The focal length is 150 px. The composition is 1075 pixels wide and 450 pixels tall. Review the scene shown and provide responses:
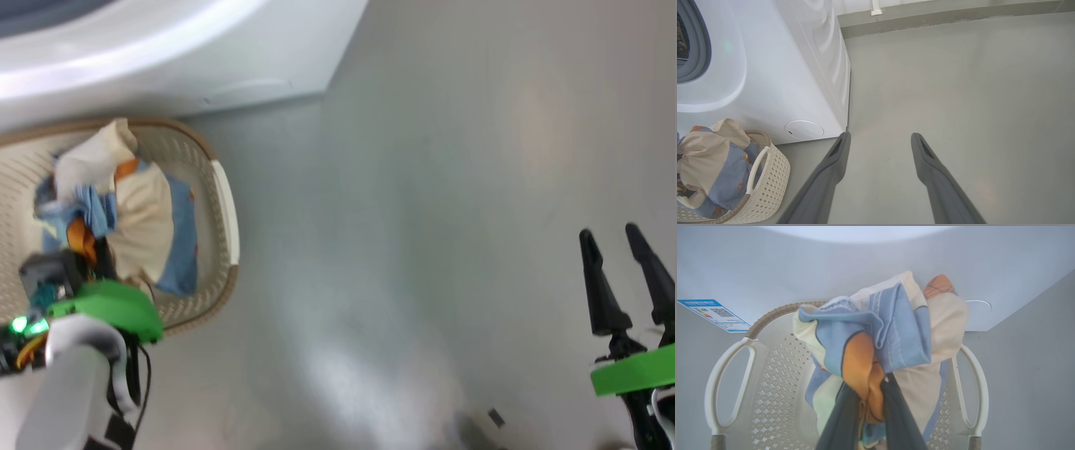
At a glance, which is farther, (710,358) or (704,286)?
(710,358)

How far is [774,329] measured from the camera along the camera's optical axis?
201 millimetres

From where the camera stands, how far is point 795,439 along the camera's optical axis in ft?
0.775

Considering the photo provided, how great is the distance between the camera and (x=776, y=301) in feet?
0.645

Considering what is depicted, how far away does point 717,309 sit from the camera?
0.203m

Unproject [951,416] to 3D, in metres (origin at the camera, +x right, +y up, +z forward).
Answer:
(0.091, -0.099, 0.185)

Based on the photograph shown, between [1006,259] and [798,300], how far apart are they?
0.788ft

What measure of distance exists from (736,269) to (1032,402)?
48.1 centimetres

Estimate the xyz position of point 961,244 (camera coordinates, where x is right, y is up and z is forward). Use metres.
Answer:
(0.078, 0.082, 0.136)

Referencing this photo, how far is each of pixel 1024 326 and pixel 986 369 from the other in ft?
0.498

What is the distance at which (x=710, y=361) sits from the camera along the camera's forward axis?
0.985 ft

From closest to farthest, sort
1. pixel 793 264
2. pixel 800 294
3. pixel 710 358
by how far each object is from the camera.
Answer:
pixel 793 264 < pixel 800 294 < pixel 710 358

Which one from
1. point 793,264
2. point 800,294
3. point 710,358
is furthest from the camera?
point 710,358

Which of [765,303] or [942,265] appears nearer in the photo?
[942,265]

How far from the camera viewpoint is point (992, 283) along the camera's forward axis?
0.608 feet

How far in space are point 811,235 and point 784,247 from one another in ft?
0.089

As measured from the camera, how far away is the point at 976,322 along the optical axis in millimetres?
287

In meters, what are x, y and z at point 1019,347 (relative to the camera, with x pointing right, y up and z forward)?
(0.301, -0.026, 0.311)

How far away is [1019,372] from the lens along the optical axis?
0.290 metres

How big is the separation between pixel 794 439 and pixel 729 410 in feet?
0.473

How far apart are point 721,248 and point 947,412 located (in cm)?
29.1

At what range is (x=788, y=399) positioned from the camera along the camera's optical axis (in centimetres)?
25.5

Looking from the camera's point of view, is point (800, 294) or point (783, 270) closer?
point (783, 270)
